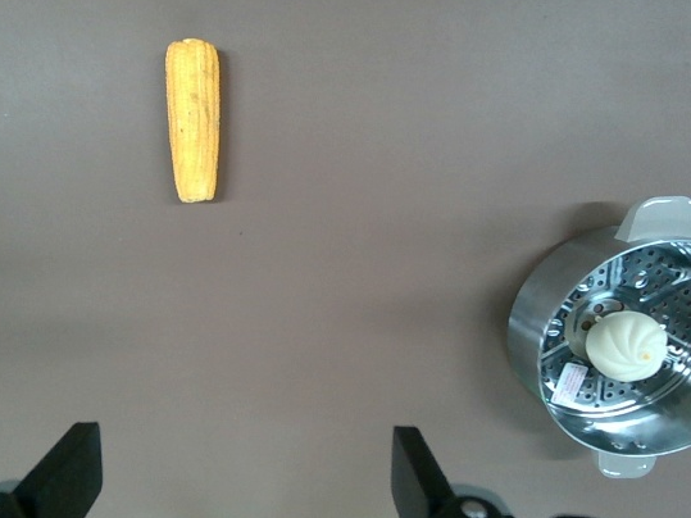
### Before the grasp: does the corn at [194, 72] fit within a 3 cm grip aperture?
No

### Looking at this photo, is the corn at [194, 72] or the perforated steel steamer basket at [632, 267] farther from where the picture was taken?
the perforated steel steamer basket

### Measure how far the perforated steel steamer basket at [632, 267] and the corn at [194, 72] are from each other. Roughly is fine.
Approximately 52 cm.

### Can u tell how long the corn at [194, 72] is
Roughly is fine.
About 15 cm.

